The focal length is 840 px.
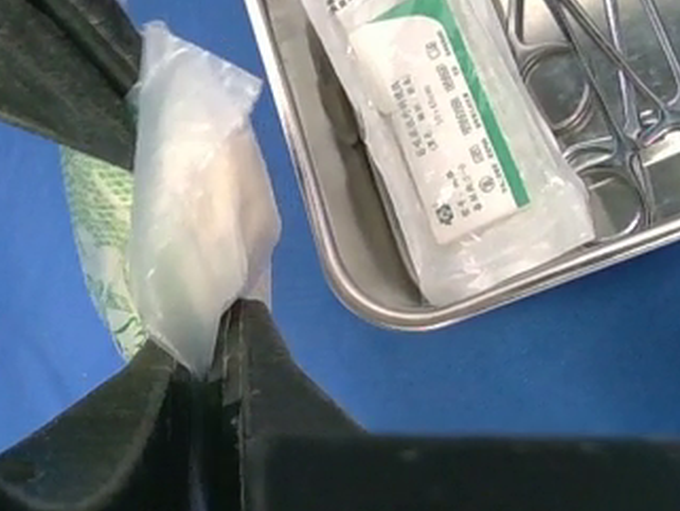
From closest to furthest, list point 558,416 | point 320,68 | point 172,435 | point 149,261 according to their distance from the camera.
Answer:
1. point 172,435
2. point 149,261
3. point 558,416
4. point 320,68

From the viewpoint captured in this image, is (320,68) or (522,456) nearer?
(522,456)

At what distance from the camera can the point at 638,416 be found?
0.236m

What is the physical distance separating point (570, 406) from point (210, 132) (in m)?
0.165

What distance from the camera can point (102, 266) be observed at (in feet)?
0.441

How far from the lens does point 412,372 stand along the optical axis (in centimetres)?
26.7

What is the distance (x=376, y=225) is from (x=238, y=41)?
9.8cm

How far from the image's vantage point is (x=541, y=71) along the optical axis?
26.0 cm

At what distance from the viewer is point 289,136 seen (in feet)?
0.816

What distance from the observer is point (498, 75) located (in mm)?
258

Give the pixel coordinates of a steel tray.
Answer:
(638,223)

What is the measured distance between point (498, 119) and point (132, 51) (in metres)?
0.155

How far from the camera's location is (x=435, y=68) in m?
0.265

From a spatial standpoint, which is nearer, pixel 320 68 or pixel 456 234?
pixel 456 234

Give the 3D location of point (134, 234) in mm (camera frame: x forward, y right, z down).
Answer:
(116, -29, -3)

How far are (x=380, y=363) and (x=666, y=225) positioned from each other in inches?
4.13

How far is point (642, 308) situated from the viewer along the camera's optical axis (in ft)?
0.786

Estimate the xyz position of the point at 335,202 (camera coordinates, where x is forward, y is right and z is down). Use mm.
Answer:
(252, -2, -16)
